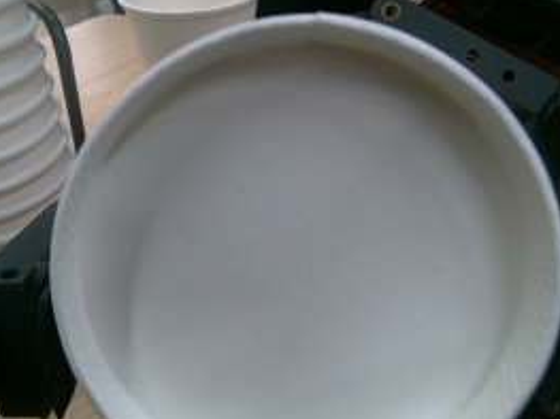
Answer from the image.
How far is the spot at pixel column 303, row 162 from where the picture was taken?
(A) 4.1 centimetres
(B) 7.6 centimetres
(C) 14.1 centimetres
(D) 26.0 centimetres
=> (B)
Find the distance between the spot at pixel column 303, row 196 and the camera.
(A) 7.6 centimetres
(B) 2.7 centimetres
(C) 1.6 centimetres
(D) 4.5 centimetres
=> (A)
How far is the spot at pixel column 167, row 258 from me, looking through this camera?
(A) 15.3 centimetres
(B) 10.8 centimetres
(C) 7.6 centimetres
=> (C)
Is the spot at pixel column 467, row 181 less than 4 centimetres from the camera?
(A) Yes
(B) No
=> (B)
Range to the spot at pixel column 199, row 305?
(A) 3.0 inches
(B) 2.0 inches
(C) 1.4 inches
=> (A)
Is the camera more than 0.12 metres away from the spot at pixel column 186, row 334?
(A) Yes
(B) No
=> (B)
